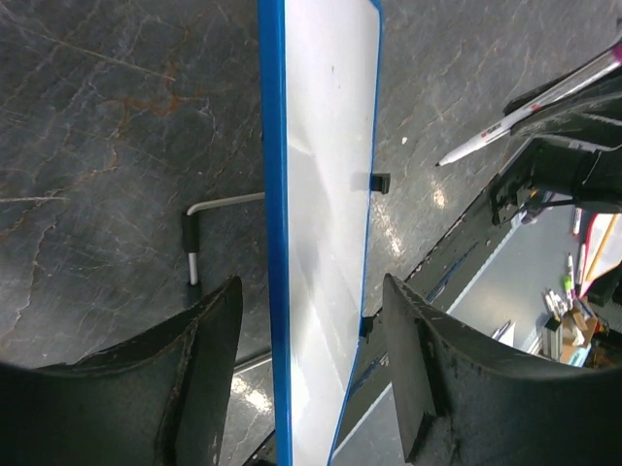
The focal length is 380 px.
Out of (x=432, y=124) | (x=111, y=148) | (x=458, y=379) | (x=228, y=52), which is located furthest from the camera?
(x=432, y=124)

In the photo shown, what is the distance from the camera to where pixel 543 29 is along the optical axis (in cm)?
44.8

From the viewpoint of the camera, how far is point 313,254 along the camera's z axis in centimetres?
15.2

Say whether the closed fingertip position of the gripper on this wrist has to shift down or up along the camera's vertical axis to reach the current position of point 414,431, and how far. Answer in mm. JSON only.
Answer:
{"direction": "down", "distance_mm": 32}

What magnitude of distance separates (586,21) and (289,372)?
24.50 inches

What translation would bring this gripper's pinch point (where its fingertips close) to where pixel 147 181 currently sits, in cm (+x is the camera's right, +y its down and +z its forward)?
(-10.0, -5.1, 7.9)

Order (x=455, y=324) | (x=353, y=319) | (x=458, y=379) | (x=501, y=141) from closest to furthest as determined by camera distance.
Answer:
(x=458, y=379)
(x=455, y=324)
(x=353, y=319)
(x=501, y=141)

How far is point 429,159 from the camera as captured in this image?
0.392 meters

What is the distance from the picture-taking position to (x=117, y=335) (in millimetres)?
247

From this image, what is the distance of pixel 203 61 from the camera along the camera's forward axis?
0.741 feet

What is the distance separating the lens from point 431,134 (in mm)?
381

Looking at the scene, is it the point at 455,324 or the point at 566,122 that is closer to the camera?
the point at 455,324

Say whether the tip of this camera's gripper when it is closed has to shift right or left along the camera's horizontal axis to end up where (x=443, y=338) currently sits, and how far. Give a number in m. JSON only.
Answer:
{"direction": "right", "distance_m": 0.031}

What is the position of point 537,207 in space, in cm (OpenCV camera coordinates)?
(34.1, -4.1, 58.5)

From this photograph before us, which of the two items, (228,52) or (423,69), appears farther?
(423,69)

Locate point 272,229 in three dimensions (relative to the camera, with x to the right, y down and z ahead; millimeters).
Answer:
(-13, -1, 113)

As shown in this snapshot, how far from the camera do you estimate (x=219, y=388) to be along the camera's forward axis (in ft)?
0.361

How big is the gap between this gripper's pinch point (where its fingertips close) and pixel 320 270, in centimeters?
2.0

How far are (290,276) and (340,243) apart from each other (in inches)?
3.74

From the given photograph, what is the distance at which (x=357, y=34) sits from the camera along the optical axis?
0.618ft

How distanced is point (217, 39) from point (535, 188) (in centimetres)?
48.2

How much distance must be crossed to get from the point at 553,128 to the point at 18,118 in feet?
1.017

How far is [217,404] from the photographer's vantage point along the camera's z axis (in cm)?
10.9

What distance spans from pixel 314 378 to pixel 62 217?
16.0 centimetres

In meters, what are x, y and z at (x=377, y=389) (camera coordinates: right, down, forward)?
(0.075, 0.195, 0.473)

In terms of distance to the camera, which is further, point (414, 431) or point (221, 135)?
point (221, 135)

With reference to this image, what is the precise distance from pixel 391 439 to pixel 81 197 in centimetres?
51.6
